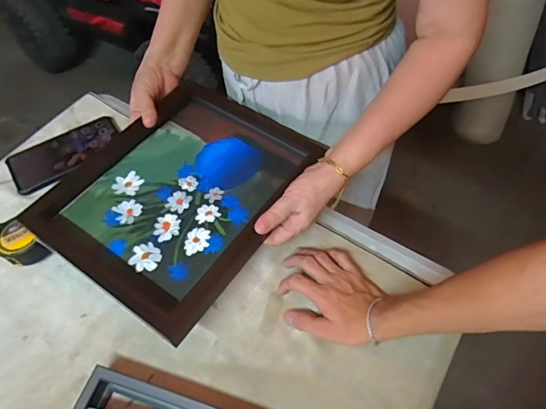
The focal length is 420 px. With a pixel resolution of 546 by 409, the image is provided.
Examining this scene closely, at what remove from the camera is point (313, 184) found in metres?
0.49

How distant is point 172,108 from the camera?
0.65 meters

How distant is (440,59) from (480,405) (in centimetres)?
104.8

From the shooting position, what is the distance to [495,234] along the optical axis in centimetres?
138.8

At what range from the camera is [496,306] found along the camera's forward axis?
13.83 inches

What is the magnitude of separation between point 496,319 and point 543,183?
138.7cm

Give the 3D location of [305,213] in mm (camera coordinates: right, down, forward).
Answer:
(39, 11, 495)

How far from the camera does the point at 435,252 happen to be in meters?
1.41

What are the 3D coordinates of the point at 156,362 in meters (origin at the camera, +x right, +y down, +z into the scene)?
(-0.140, 0.190, 0.508)

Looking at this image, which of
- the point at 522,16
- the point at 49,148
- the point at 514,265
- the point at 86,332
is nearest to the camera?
the point at 514,265

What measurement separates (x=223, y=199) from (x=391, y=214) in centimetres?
98.8

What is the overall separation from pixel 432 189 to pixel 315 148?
1.03 metres

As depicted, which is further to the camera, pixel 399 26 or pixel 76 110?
pixel 76 110

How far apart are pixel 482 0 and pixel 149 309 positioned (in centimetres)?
48.3

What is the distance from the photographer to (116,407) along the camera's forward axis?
0.48m

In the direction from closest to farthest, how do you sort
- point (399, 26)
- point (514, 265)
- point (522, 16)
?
point (514, 265) < point (399, 26) < point (522, 16)

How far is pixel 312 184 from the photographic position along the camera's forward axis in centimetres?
48.6

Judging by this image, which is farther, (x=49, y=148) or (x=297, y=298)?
(x=49, y=148)

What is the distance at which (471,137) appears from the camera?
1563 mm

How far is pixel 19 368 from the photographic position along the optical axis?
509 mm

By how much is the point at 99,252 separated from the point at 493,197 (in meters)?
1.37

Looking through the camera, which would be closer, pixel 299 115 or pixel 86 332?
pixel 86 332

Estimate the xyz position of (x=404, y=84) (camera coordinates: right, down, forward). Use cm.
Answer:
(16.1, -14.7, 50.1)
